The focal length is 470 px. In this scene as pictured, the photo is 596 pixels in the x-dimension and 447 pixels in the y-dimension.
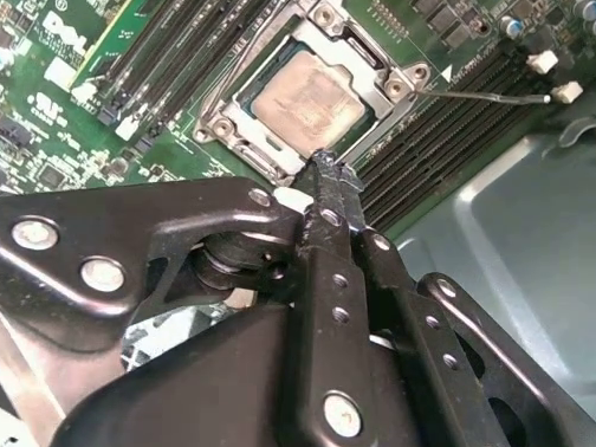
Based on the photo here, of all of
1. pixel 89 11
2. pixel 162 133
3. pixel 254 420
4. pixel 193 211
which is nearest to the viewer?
pixel 254 420

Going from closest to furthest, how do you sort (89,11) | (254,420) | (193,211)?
(254,420), (193,211), (89,11)

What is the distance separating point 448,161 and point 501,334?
0.15 m

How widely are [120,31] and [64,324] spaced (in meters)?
0.15

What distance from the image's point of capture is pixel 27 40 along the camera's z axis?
20.7cm

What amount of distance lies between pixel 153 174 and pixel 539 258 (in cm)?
18.7

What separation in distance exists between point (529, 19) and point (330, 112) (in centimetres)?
9.6

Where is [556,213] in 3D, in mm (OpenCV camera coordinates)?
(109, -4, 199)

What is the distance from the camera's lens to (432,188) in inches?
9.74

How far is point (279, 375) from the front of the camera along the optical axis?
0.07 metres

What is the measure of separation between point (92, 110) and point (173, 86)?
0.142 ft

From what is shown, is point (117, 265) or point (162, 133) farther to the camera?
point (162, 133)

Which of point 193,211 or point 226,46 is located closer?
point 193,211

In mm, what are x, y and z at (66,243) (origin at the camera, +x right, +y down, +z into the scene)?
(-35, 3, 71)

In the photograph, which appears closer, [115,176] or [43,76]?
[43,76]

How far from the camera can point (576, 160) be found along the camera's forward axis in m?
0.21

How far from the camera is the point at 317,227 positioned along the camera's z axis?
4.50 inches

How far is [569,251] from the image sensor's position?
0.18 meters

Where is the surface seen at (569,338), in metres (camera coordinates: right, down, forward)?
(0.093, 0.039, 0.161)

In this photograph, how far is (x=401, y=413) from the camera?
77 mm

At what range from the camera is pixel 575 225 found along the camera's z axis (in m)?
0.19

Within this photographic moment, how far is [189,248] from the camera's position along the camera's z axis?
98 millimetres

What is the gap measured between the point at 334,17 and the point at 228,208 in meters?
0.13
